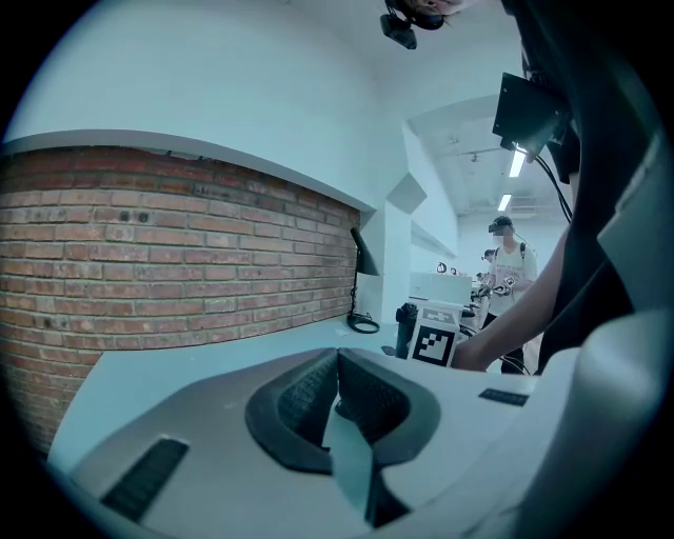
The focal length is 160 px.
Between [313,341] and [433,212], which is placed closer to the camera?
[313,341]

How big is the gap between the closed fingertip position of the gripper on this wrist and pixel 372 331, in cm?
65.9

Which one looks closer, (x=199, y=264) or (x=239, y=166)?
(x=199, y=264)

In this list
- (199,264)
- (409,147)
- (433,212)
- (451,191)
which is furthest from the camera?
(451,191)

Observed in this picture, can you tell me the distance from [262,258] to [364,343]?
53.0cm

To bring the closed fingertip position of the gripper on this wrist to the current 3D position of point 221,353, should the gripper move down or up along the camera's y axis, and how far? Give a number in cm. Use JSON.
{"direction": "down", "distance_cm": 22.6}

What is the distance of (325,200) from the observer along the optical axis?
0.808 meters

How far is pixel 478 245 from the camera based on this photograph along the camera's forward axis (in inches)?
162.74

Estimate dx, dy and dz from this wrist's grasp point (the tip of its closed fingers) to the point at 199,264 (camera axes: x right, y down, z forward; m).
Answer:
(-0.469, -0.065, 0.326)

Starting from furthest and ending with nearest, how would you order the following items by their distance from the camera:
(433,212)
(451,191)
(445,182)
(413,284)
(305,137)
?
(451,191) → (445,182) → (433,212) → (413,284) → (305,137)

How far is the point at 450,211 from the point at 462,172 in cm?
90.7

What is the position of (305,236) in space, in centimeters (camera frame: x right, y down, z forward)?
(-15.1, -15.1, 73.8)

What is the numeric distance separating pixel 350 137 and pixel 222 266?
88.5 cm

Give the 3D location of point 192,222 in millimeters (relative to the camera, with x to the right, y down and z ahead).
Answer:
(-481, -151, 409)

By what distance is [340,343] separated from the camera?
585 millimetres

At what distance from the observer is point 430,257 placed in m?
2.272

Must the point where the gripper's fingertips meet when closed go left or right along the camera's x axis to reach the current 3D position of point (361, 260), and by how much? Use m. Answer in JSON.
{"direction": "right", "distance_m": 0.107}

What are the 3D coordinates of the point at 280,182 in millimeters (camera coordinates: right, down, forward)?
(-248, -373, 624)

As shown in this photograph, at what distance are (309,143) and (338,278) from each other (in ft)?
2.243

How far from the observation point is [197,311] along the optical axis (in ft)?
1.407

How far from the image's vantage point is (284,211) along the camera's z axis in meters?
0.652

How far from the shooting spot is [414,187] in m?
0.894

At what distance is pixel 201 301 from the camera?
0.440m

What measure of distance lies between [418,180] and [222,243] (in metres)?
1.093

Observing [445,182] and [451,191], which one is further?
[451,191]

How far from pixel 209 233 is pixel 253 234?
161 millimetres

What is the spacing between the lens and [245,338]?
0.548m
